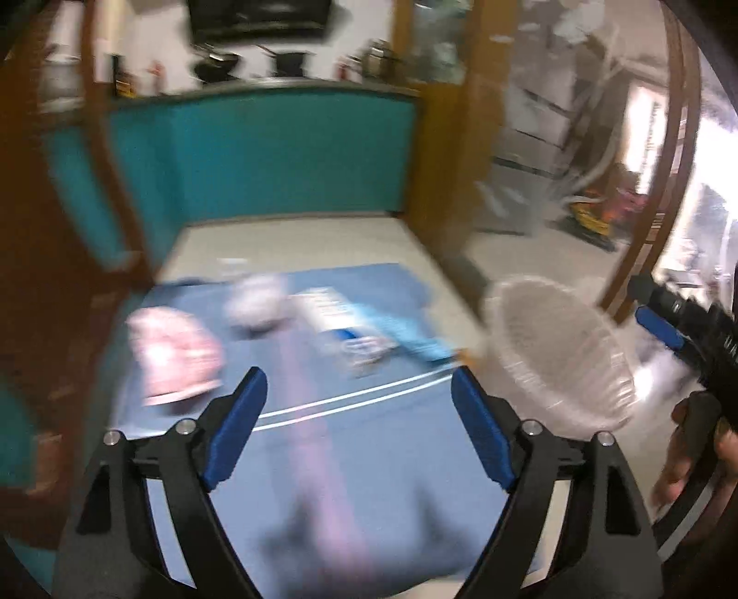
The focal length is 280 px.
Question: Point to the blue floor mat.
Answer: (369, 460)

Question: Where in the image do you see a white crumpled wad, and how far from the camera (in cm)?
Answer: (256, 302), 32 centimetres

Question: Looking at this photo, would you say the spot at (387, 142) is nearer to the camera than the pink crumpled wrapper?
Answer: no

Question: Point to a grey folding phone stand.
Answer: I can't see the grey folding phone stand here.

